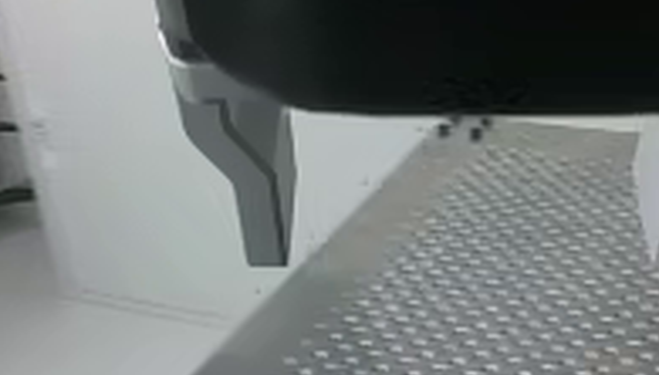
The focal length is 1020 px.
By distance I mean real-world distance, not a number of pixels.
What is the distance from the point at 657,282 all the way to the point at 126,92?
124.0cm

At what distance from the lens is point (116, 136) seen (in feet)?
5.900

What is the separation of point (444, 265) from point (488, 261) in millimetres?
30

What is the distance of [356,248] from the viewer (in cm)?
72.6

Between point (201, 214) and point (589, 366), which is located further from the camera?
point (201, 214)

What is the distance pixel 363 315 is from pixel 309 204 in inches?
40.71

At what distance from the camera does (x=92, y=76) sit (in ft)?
5.760

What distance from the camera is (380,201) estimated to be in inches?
31.21

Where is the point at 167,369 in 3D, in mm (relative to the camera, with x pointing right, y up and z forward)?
(-286, -323, 1836)

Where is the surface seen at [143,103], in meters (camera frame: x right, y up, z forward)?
(-0.308, 0.141, 1.733)

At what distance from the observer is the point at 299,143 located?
162.8 cm

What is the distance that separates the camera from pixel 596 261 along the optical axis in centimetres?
68.0

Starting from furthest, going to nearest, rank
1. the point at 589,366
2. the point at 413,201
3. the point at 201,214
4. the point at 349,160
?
1. the point at 201,214
2. the point at 349,160
3. the point at 413,201
4. the point at 589,366

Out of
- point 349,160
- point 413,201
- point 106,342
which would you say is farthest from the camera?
point 106,342

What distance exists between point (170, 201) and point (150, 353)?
11.51 inches

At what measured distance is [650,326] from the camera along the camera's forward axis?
607 mm

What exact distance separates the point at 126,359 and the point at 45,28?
599 mm

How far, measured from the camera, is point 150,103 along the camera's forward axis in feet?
5.662

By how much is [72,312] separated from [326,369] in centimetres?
154.0

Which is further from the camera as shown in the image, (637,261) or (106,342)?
(106,342)

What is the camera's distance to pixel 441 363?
594 millimetres

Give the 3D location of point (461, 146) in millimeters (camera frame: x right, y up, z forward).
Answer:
(113, 35, 874)

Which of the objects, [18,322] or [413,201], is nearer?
[413,201]
